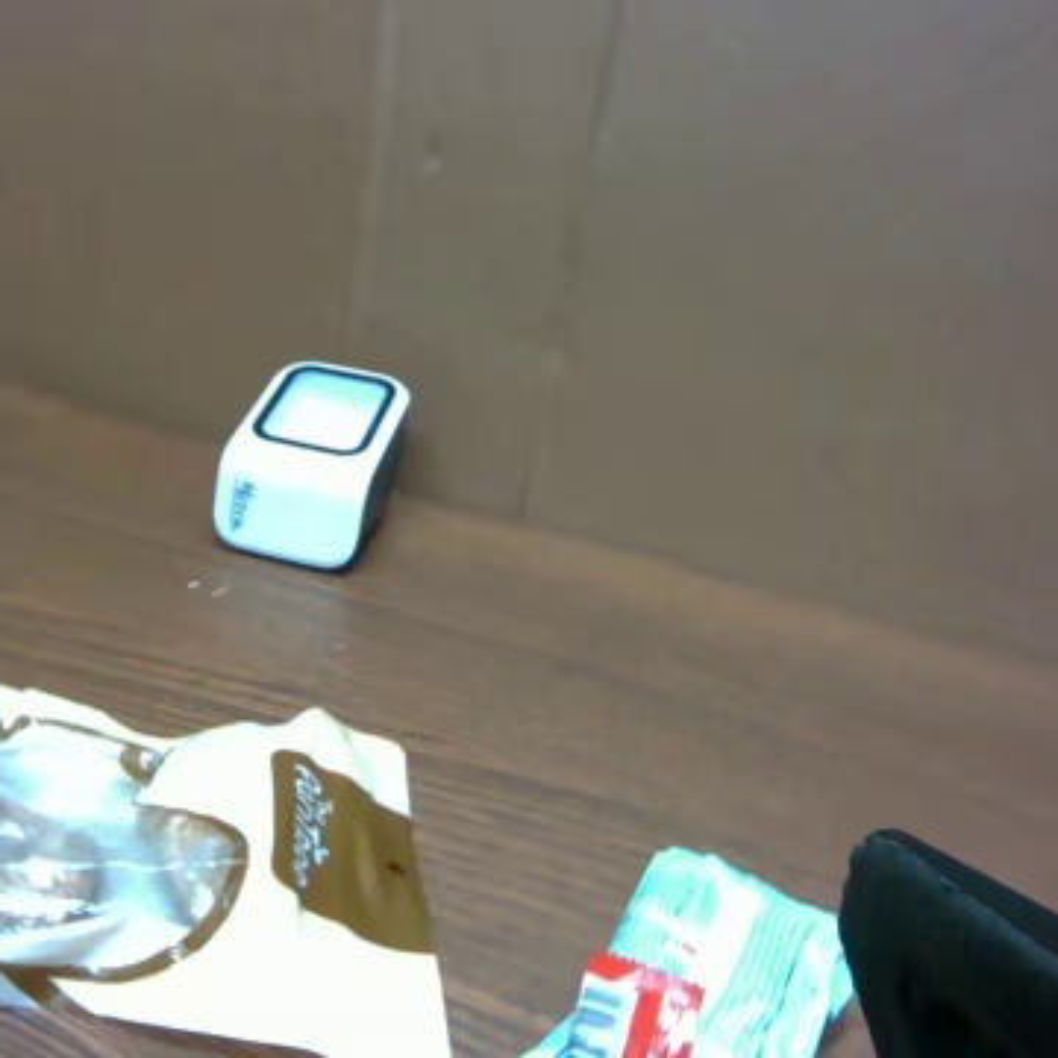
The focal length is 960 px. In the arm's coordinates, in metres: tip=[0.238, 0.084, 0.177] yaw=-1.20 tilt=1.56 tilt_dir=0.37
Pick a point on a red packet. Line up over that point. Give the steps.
Red packet: at (639, 1003)
Where the gripper would land: below the image
Offset right in the image ≈ 0.093 m
Offset up in the image ≈ 0.123 m
Image right, in the arm's axes = (cos(yaw), sin(yaw)) = (cos(-1.20), sin(-1.20)) = (0.362, -0.932)
Image up, in the arm's axes = (-sin(yaw), cos(yaw)) = (0.932, 0.362)
Move = offset right × image right + offset up × image up = 0.093 × (0.362, -0.932) + 0.123 × (0.932, 0.362) = (0.148, -0.042) m
Goal = tip + move = (0.238, 0.084) + (0.148, -0.042) = (0.386, 0.042) m
Length of the move = √(0.148² + (-0.042)²) = 0.154 m
Lined up already (within 0.02 m)? 0.154 ≥ 0.02, so no
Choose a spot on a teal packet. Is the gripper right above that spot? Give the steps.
Teal packet: at (709, 927)
Where the gripper would land: below the image
Offset right in the image ≈ 0.123 m
Offset up in the image ≈ 0.155 m
Image right, in the arm's axes = (cos(yaw), sin(yaw)) = (cos(-1.20), sin(-1.20)) = (0.362, -0.932)
Image up, in the arm's axes = (-sin(yaw), cos(yaw)) = (0.932, 0.362)
Move = offset right × image right + offset up × image up = 0.123 × (0.362, -0.932) + 0.155 × (0.932, 0.362) = (0.189, -0.059) m
Goal = tip + move = (0.238, 0.084) + (0.189, -0.059) = (0.427, 0.025) m
Length of the move = √(0.189² + (-0.059)²) = 0.198 m
Lined up (within 0.02 m)? 0.198 ≥ 0.02, so no
